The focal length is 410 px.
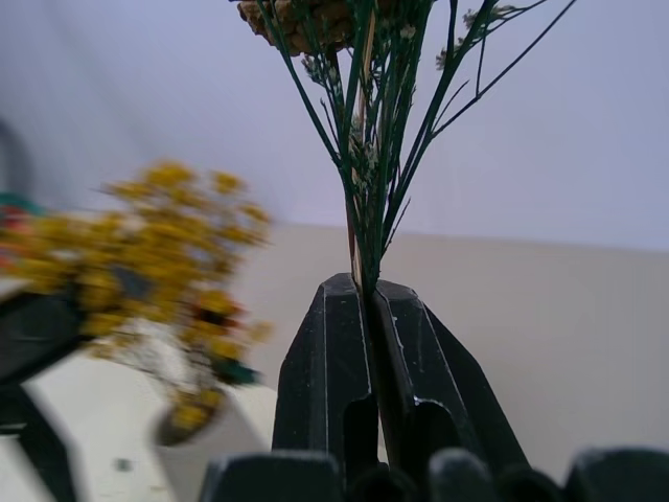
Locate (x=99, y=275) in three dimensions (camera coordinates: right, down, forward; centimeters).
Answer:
(-10.0, 1.1, 17.9)

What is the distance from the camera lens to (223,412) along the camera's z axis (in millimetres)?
269

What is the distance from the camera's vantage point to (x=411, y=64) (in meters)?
0.09

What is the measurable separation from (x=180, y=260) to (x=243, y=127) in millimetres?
720

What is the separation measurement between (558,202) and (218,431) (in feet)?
1.64

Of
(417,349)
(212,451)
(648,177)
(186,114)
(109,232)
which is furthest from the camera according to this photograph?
(186,114)

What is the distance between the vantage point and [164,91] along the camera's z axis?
3.038 ft

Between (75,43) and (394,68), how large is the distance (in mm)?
1224

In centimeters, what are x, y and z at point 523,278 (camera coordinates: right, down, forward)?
(25.4, 3.8, 53.7)

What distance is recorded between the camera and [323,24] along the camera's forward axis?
0.10m

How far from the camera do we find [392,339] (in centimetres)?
7.0

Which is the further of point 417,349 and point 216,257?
point 216,257

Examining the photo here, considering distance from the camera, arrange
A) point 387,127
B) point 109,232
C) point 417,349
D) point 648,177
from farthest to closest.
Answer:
1. point 648,177
2. point 109,232
3. point 387,127
4. point 417,349

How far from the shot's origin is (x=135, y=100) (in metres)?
1.00

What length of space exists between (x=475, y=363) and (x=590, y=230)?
56.3cm

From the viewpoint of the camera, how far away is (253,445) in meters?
0.29

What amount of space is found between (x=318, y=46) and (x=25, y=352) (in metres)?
0.18

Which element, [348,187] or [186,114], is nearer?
[348,187]

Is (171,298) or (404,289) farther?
(171,298)

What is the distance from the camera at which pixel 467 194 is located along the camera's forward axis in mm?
626

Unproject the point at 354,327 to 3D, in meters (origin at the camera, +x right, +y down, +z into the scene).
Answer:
(0.004, 0.014, 0.072)

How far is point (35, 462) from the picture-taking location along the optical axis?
15.8 centimetres

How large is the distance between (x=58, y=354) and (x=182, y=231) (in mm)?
79
